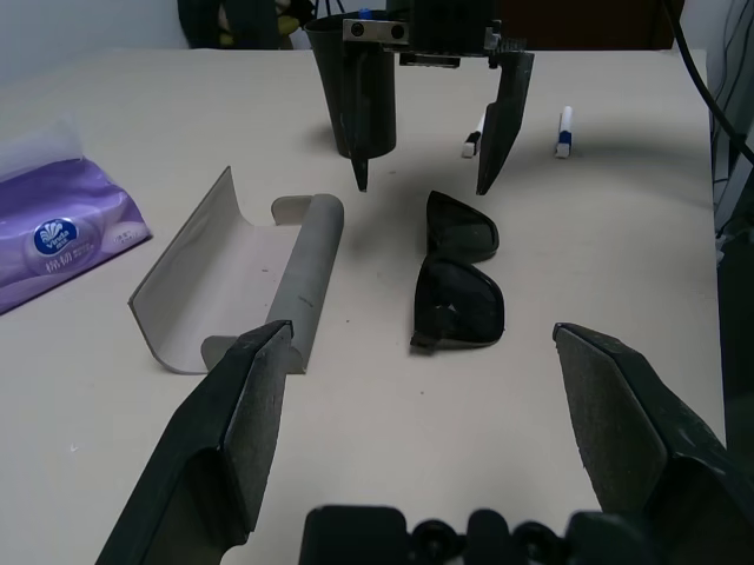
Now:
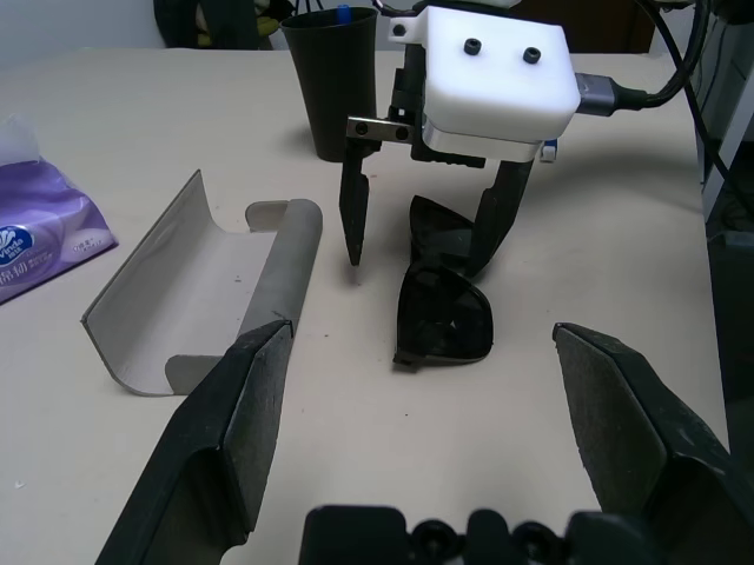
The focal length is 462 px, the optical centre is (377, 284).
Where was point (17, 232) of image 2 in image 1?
[63, 224]
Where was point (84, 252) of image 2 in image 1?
[122, 244]
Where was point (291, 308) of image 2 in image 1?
[316, 295]
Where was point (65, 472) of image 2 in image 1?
[114, 439]
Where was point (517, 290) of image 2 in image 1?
[529, 280]
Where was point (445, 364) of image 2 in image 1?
[459, 347]
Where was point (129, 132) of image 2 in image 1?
[159, 131]
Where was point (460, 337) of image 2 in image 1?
[473, 322]
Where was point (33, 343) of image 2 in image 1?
[80, 325]
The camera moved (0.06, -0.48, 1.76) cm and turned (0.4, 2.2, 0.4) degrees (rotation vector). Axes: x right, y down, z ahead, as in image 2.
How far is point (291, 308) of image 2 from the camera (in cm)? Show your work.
Same point in image 1: (316, 295)
Lens distortion: small
Corrected for the turn = (316, 295) rotated by (-0.4, -2.2, -0.4) degrees = (298, 299)
Disparity in y = 299 − 308 = -9 px, too small to triangulate
Depth by eye ≈ 24.8 cm
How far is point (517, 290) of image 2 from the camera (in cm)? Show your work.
Same point in image 1: (529, 280)
Lens distortion: small
Corrected for the turn = (529, 280) rotated by (-0.4, -2.2, -0.4) degrees = (510, 282)
Disparity in y = 282 − 290 = -8 px, too small to triangulate
Depth by eye ≈ 26.9 cm
